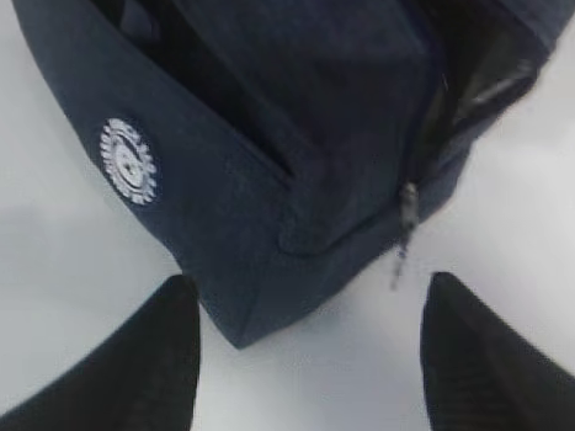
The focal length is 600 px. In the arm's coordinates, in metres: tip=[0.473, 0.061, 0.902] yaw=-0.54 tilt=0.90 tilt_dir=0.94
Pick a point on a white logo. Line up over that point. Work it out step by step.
White logo: pixel (127, 161)
Where the gripper would land: (263, 417)
Error right in the image ≈ -0.059 m
Error up in the image ≈ 0.081 m
Image right, in the arm's axes = (cos(yaw), sin(yaw)) = (cos(-0.54), sin(-0.54)) = (0.858, -0.514)
Image up, in the arm's axes = (-sin(yaw), cos(yaw)) = (0.514, 0.858)
Move = error right × image right + error up × image up = -0.059 × (0.858, -0.514) + 0.081 × (0.514, 0.858) = (-0.009, 0.100) m
Target = tip + move = (0.473, 0.061) + (-0.009, 0.100) = (0.464, 0.161) m
Length of the move = √((-0.009)² + 0.100²) = 0.100 m
Lined up already (within 0.02 m)? 0.100 ≥ 0.02, so no
